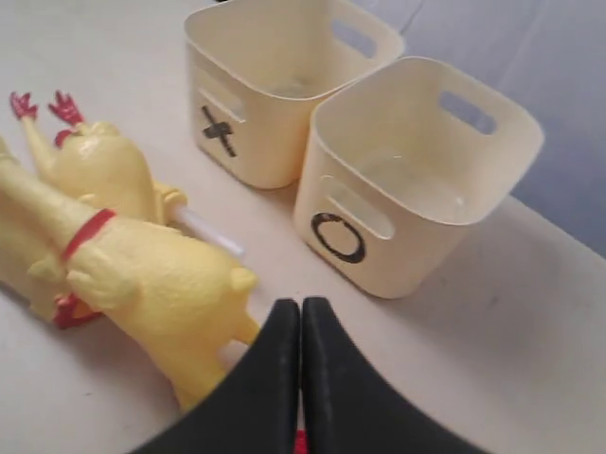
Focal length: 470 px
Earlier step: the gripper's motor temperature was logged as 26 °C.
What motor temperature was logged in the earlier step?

26 °C

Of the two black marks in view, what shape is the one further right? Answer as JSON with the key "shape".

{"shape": "circle"}

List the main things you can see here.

yellow toy chickens, two cream bins, a white stick, black gripper

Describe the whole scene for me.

Yellow toy chickens with red details lie in a pile on a pale surface, with a white stick-like object among them. Two cream bins stand behind them, one marked with a black cross and the other with a black circle. The dark fingers of the gripper reach in from the bottom edge.

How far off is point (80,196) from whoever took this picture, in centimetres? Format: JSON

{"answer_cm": 37.7}

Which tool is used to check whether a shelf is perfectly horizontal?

a spirit level

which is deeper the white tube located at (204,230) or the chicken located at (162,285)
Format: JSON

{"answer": "white tube"}

